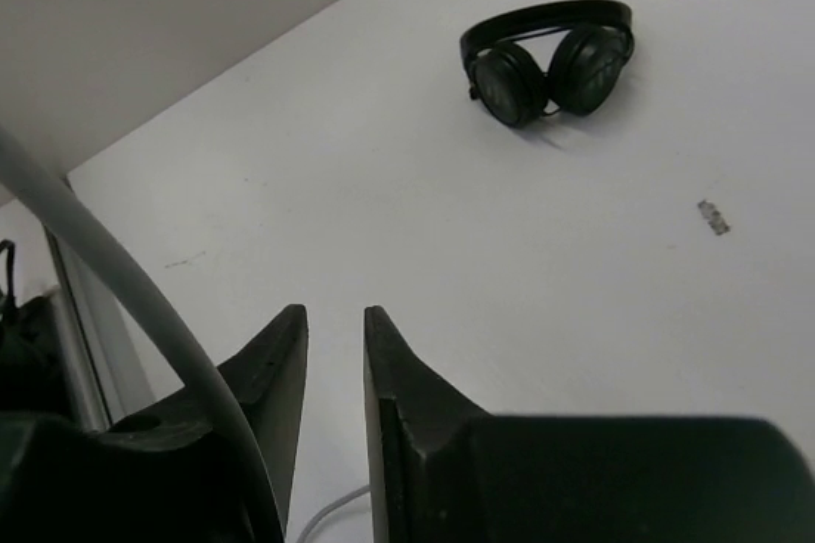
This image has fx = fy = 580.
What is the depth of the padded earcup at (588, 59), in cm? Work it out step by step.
True span ≈ 6.6 cm
Opposite edges: (567, 111), (602, 28)
Span in pixels = √((602 - 567)² + (111 - 28)²) = 90 px
Distance = focal length × true span / span in pixels = 580 × 6.6 / 90 = 42.5 cm
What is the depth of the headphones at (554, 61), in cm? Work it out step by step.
True span ≈ 13.4 cm
Opposite edges: (468, 78), (634, 46)
Span in pixels = √((634 - 468)² + (78 - 46)²) = 169 px
Distance = focal length × true span / span in pixels = 580 × 13.4 / 169 = 46.0 cm
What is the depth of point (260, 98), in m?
0.66
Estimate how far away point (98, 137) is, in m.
0.69
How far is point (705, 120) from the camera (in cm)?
43.7
